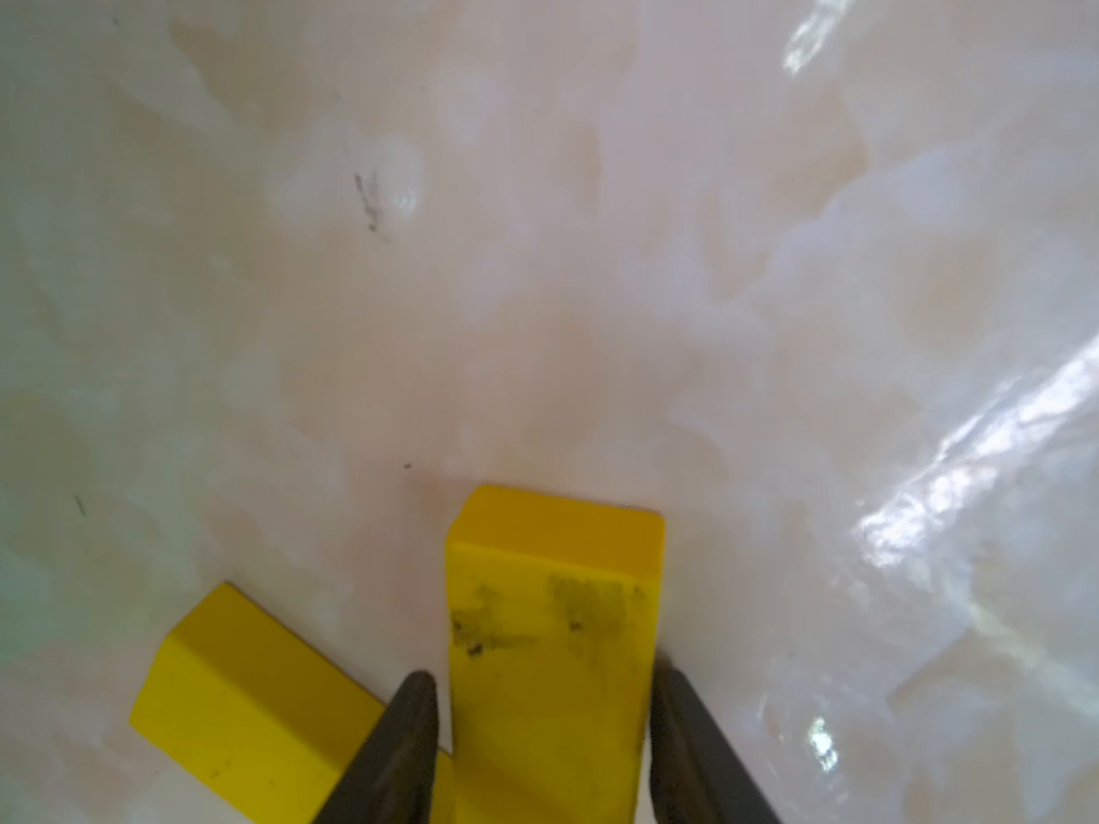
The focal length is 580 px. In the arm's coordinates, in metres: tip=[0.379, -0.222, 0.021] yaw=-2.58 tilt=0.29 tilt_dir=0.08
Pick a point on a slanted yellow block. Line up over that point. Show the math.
Slanted yellow block: pixel (551, 580)
Where the gripper would land: (550, 697)
Gap right in the image ~ 0.002 m
Gap up in the image ~ 0.028 m
Image right, in the arm's axes = (cos(yaw), sin(yaw)) = (cos(-2.58), sin(-2.58)) = (-0.846, -0.533)
Image up, in the arm's axes = (-sin(yaw), cos(yaw)) = (0.533, -0.846)
Move = gap right * image right + gap up * image up = 0.002 * (-0.846, -0.533) + 0.028 * (0.533, -0.846) = (0.013, -0.025) m
Target = tip + move = (0.379, -0.222) + (0.013, -0.025) = (0.392, -0.247) m
Length of the move = sqrt(0.013**2 + (-0.025)**2) = 0.028 m
Lined up before moving (within 0.02 m)? 0.028 >= 0.02, so no
